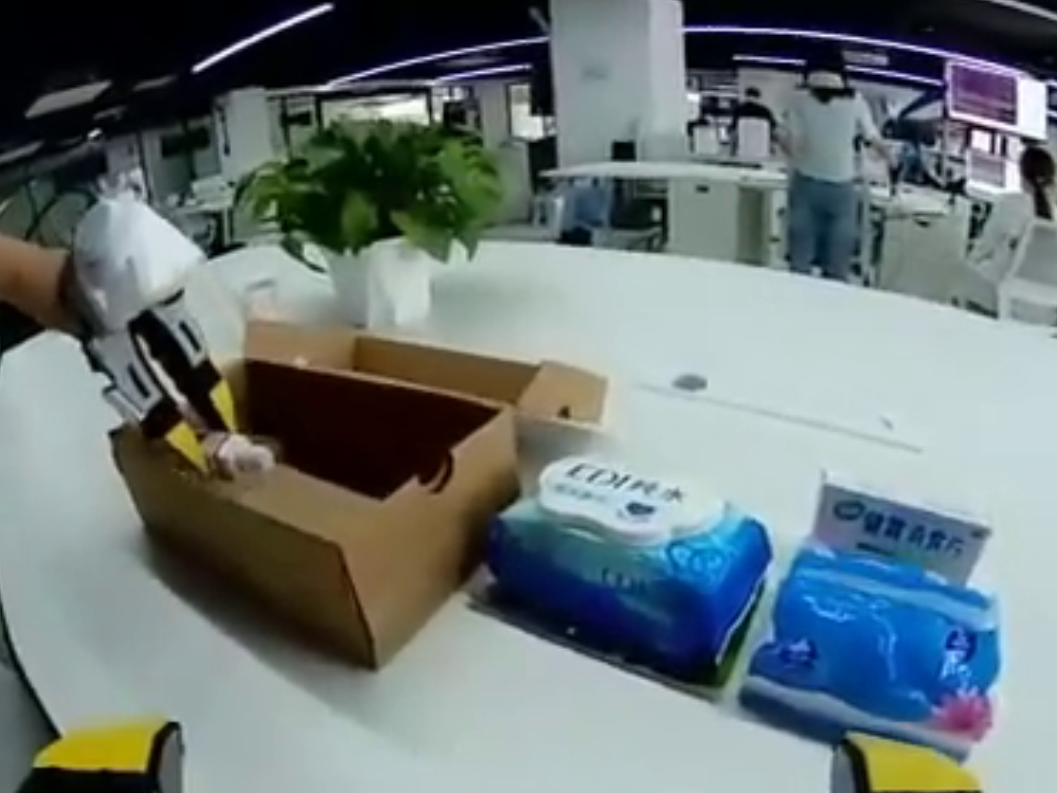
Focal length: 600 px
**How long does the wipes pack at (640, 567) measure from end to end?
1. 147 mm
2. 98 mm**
1.

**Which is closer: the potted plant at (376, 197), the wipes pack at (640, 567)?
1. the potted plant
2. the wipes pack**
2.

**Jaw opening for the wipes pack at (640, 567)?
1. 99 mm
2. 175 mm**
1.

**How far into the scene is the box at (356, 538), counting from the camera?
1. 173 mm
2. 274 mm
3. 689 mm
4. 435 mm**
2.

